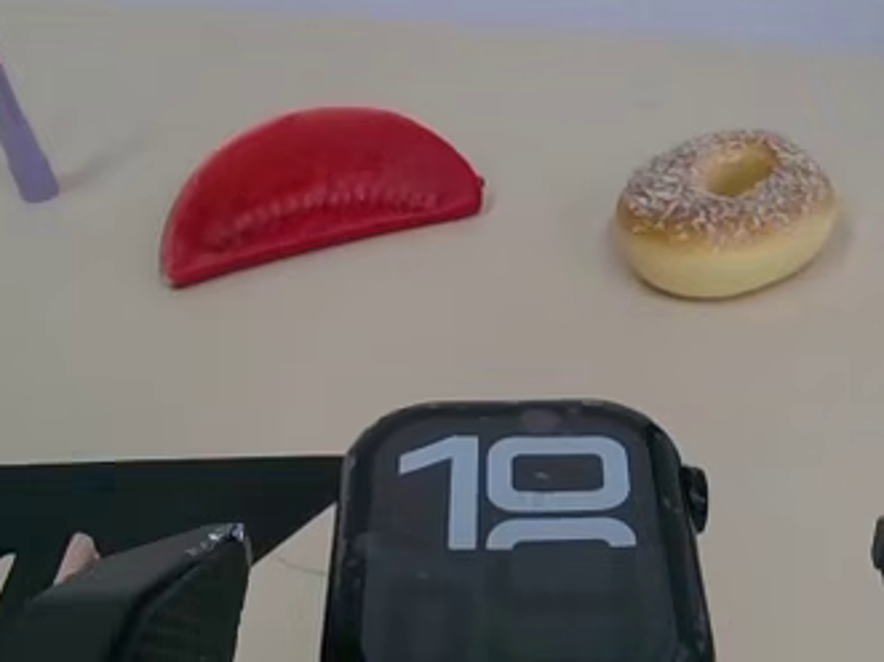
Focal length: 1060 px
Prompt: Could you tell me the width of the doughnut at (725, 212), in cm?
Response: 8.4 centimeters.

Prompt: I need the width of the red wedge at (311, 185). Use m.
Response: 0.064 meters.

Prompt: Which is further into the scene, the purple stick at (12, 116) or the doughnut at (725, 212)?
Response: The purple stick.

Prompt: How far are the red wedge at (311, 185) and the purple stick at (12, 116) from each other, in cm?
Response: 15.9 centimeters.

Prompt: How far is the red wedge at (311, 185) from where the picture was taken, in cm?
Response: 46.0 centimeters.

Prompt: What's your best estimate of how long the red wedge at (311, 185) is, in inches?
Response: 5.1 inches.

